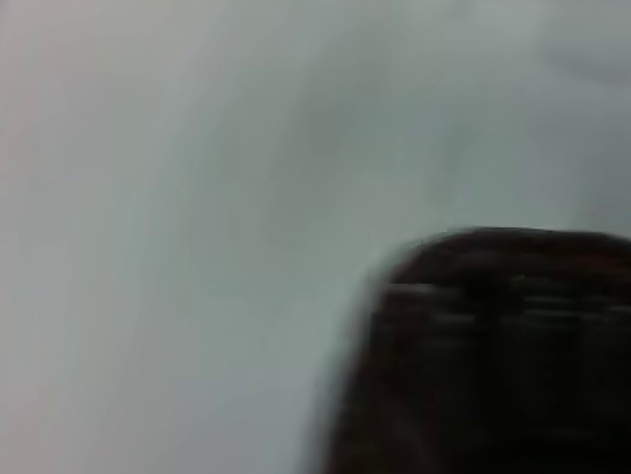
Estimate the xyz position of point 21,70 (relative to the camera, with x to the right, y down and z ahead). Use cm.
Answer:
(-16.8, -9.5, 56.6)

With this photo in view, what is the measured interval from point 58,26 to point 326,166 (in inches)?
7.53

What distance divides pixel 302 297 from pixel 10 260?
15.8 cm

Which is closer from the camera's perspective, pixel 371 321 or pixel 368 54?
pixel 371 321

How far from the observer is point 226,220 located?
0.498 metres

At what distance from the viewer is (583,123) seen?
19.59 inches

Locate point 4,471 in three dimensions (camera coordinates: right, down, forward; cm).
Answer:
(-14.5, 11.0, 45.8)

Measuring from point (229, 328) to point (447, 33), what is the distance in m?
0.198

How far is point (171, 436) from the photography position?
0.453 metres

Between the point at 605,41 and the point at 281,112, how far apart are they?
0.171 m

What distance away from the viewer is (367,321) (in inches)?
16.61

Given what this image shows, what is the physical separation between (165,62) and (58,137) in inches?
2.84

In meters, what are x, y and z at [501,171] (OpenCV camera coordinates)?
(0.092, -0.032, 0.491)

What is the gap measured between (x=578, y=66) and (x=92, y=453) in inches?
12.13

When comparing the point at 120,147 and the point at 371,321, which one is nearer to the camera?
the point at 371,321

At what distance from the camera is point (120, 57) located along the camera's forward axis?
0.558 meters

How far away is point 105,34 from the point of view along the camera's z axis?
56.7 centimetres

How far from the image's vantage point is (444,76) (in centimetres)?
51.7

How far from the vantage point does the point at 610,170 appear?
488 millimetres

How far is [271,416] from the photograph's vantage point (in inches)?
17.85
